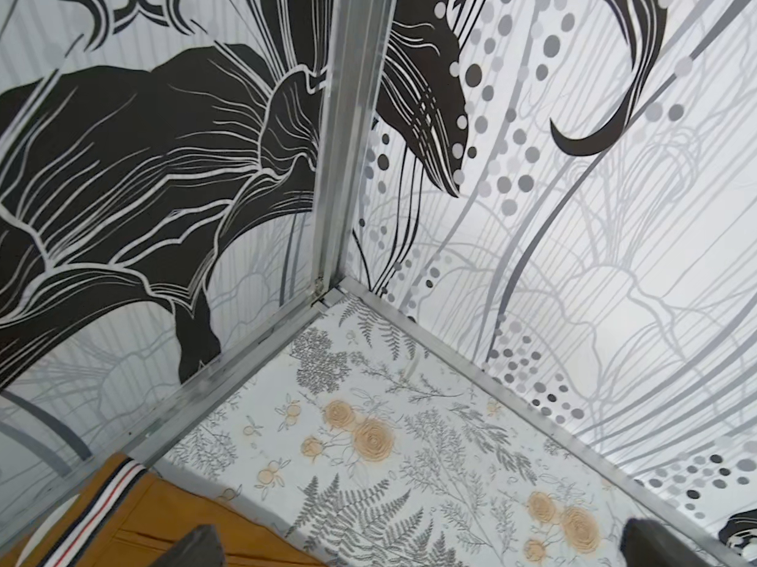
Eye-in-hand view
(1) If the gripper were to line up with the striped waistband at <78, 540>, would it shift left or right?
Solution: Going by the photo, left.
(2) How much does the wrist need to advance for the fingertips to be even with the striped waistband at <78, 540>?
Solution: The striped waistband at <78, 540>: 12.7 cm.
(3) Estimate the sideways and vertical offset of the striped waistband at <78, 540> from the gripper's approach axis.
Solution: It's 24.0 cm left and 18.5 cm down in the gripper's frame.
